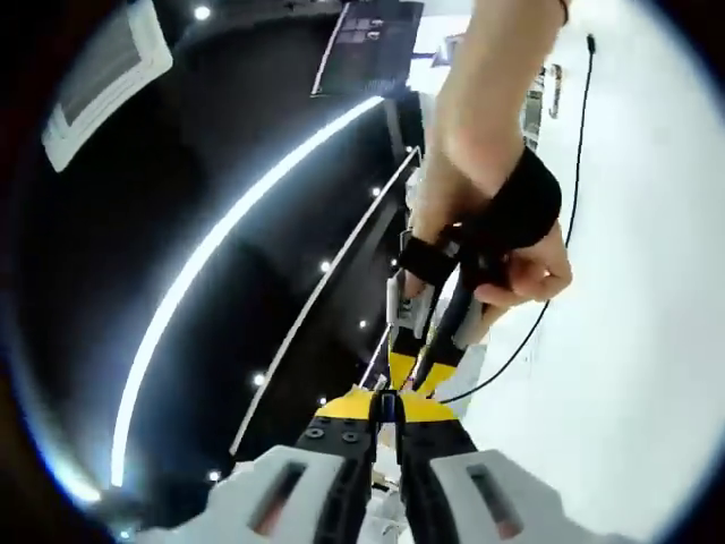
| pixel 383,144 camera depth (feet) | 12.0 |
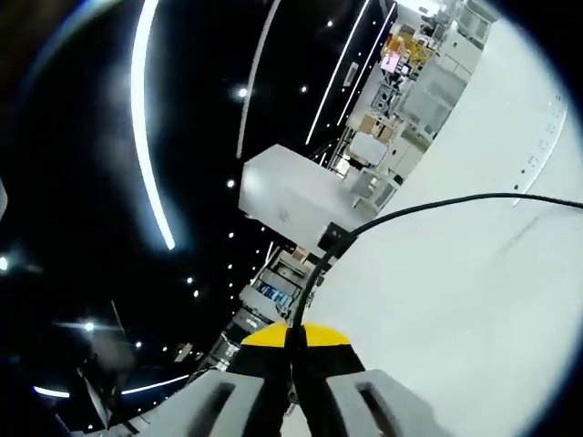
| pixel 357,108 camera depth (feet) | 14.7 |
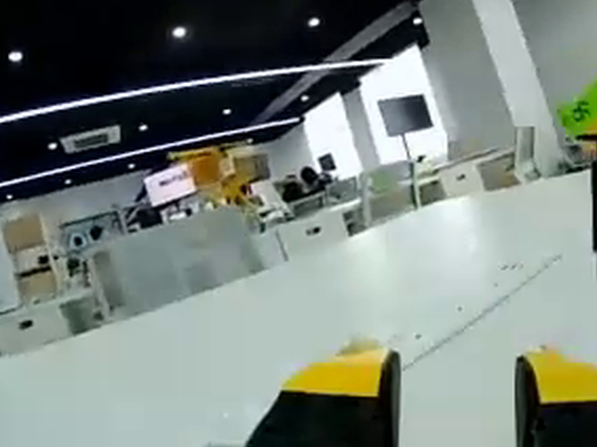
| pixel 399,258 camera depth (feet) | 1.9 |
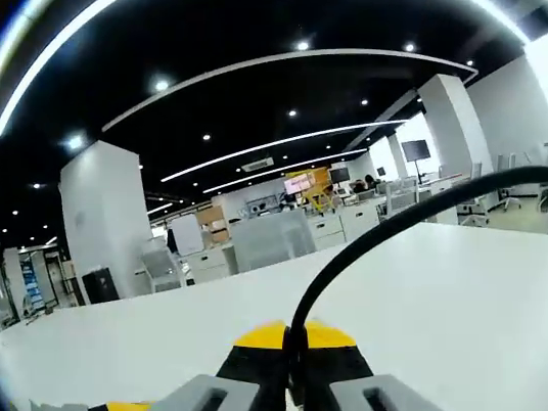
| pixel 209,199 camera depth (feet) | 16.6 |
